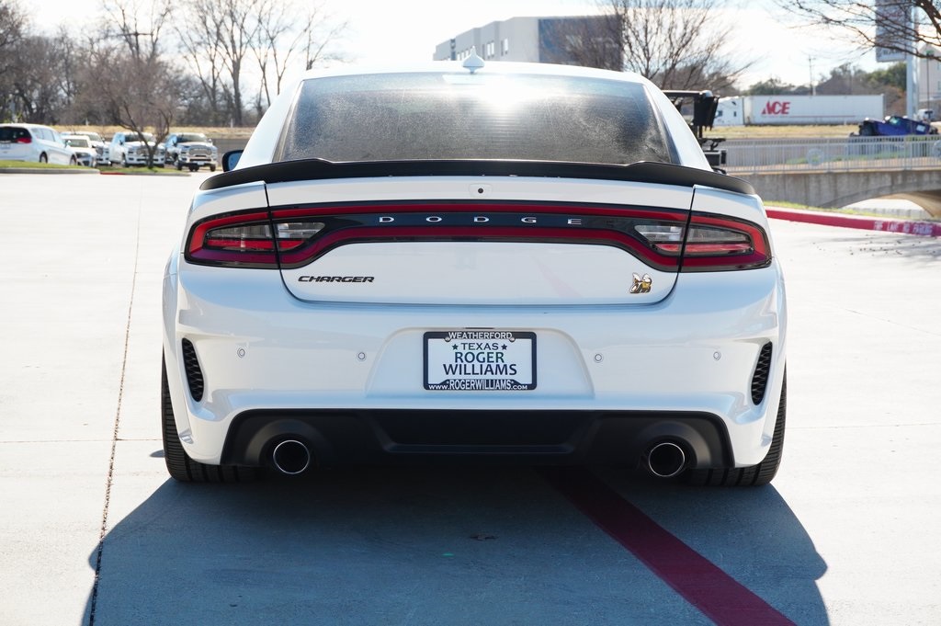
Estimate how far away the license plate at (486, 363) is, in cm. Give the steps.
Endpoints: (422, 360), (537, 360)
Real size ≈ 31.7 cm
Apparent size = 537 - 422 = 115 px
Focal length ≈ 1830 px
Distance = focal length * real size / apparent size = 1830 * 31.7 / 115 = 504.4 cm
